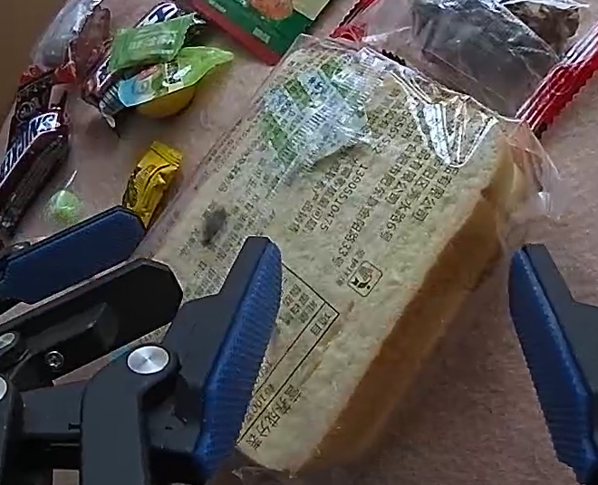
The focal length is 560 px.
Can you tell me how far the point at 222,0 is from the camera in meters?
0.24

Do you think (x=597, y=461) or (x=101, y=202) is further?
(x=101, y=202)

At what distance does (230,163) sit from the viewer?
6.33 inches

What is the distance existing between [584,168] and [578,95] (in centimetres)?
2.4

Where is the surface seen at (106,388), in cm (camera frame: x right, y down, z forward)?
(-2.9, 2.3, 7.8)

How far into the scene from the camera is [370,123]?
0.442 ft

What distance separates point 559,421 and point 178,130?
0.19 metres

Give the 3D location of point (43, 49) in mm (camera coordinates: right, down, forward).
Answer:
(-145, -97, 272)

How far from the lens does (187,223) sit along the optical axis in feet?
0.54

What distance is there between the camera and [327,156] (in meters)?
0.14

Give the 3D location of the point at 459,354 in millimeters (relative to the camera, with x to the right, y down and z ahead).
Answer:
(41, 31, 142)

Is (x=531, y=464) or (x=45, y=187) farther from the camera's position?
(x=45, y=187)

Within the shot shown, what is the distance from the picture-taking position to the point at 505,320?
138 mm

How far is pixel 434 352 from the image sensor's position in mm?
145

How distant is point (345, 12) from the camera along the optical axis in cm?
20.7

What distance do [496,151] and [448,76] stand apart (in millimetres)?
43

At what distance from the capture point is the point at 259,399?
0.421 feet

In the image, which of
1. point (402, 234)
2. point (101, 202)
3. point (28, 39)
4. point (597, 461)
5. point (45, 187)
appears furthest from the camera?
point (28, 39)

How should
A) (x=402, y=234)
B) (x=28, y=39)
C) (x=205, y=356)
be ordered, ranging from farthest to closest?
(x=28, y=39) → (x=402, y=234) → (x=205, y=356)

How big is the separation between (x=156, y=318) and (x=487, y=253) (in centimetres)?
8.8

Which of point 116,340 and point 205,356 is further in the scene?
point 116,340

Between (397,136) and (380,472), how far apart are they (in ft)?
0.30

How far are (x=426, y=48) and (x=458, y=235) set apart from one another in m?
0.07
